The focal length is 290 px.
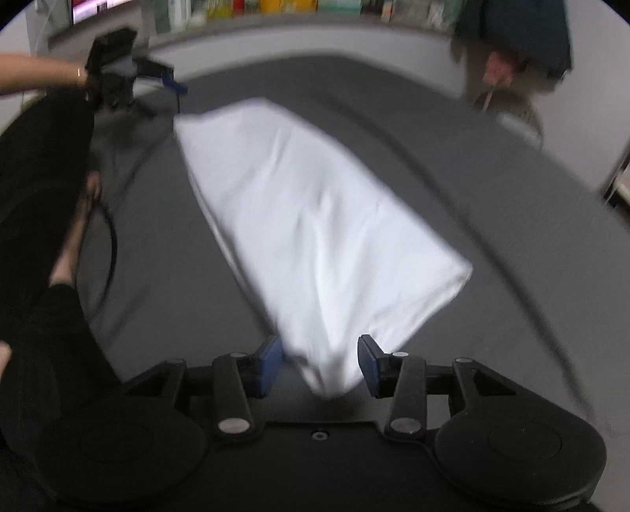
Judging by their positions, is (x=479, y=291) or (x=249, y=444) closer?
(x=249, y=444)

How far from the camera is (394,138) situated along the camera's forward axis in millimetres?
420

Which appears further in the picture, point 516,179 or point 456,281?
point 516,179

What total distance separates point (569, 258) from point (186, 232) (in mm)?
486

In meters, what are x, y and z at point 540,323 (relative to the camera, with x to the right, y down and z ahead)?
(0.228, 0.051, 0.244)

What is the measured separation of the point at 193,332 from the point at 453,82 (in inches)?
70.00

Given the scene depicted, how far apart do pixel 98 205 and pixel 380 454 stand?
0.426 metres

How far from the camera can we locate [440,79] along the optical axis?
1.235 m

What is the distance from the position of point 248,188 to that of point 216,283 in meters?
0.115

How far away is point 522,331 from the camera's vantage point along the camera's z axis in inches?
9.40

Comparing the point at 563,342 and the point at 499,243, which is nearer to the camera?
the point at 563,342

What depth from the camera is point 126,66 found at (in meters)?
0.308

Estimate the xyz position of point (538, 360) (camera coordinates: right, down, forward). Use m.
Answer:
(0.209, 0.084, 0.220)

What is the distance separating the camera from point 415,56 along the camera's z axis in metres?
1.047

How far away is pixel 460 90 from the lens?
138.5 centimetres

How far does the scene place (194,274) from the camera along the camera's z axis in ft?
0.844

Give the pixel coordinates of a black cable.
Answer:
(115, 248)

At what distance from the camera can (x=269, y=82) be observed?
0.557m
